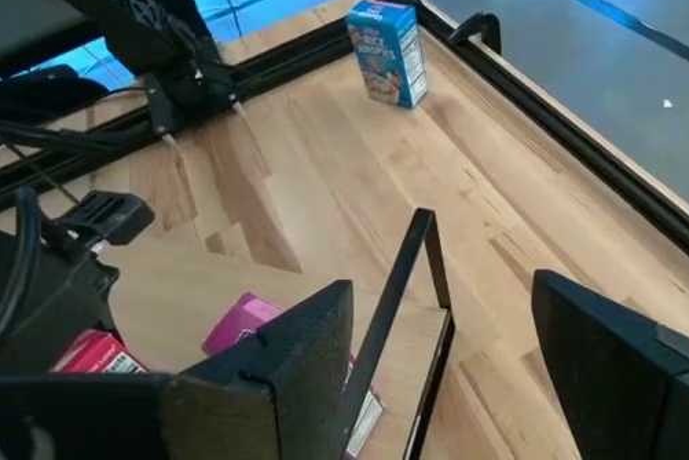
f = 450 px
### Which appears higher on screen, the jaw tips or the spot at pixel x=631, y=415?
the jaw tips

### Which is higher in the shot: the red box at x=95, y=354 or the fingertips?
the fingertips

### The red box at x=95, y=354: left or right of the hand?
left

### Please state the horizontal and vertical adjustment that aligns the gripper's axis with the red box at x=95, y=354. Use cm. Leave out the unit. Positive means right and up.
(-18.2, -10.5)

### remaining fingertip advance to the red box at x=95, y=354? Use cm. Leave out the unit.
10.7

